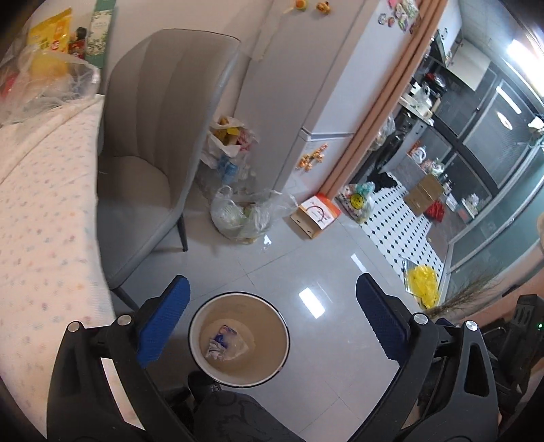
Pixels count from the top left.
Of the spot at (373, 273) and the spot at (299, 79), which lies nearer to the camera?
Looks like the spot at (299, 79).
What's the distance from my viewpoint to the spot at (269, 156) (mm)?
It's 1018 millimeters away.
Camera-to-spot at (389, 279) range (mm)?
It's roughly 1276 millimeters from the lens.
Looking at this photo, what's the depth of the spot at (369, 58) (mm)?
It's about 586 millimeters away.
How far from the camera would you say the spot at (134, 155) is (mm)?
Depth: 610 millimeters.
Check whether the distance from the camera to the spot at (364, 67) is below 350 millimeters. (Y/N)
N.
What's the as-the-crow-flies distance from the spot at (269, 156) to the spot at (389, 279) (mm)?
1160 millimeters
